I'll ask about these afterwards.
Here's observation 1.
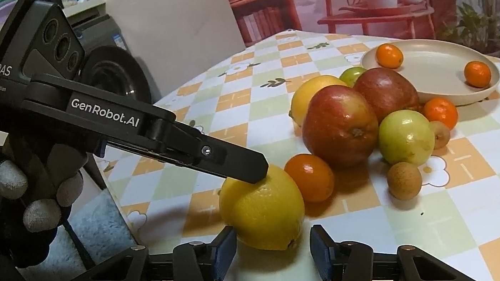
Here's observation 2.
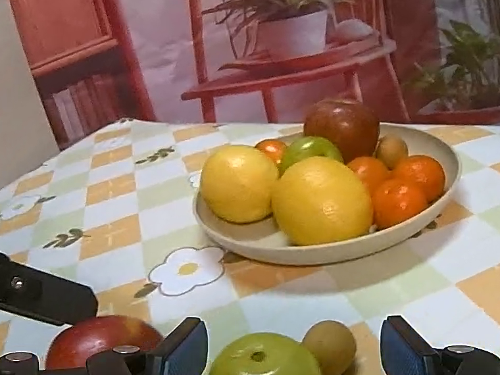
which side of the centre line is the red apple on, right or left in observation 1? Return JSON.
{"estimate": "right"}
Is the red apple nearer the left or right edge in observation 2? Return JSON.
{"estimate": "right"}
